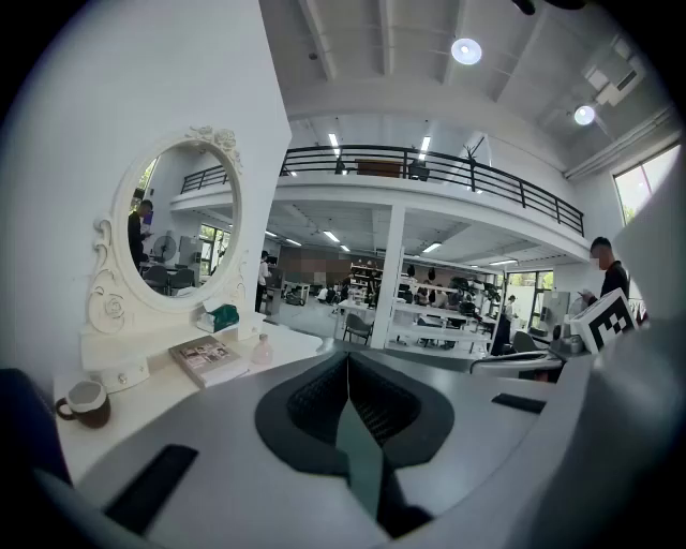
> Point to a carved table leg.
I don't see any carved table leg in this image.
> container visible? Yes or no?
yes
